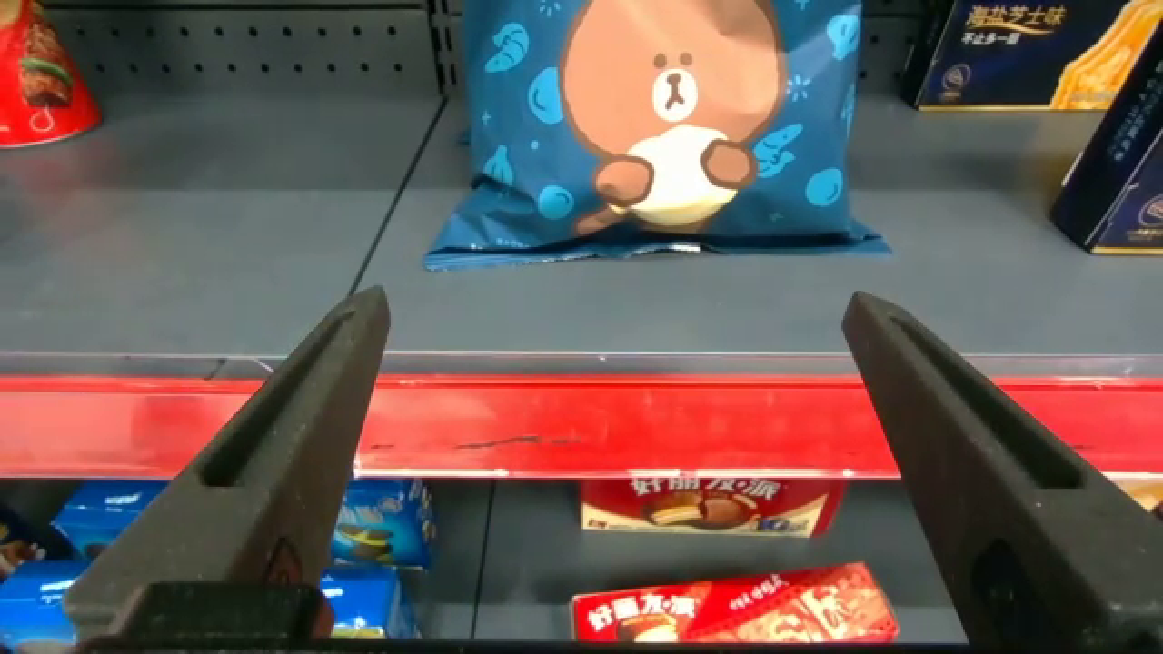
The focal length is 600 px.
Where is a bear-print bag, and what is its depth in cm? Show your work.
Location: (664, 108)
Opposite edges: (471, 134), (852, 117)
Span in pixels = √((852 − 471)² + (134 − 117)²) = 381 px
Real span ≈ 17.2 cm
Distance = focal length × real span / span in pixels = 600 × 17.2 / 381 = 27.1 cm
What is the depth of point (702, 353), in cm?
23.3
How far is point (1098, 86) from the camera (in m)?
0.418
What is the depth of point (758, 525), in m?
0.624
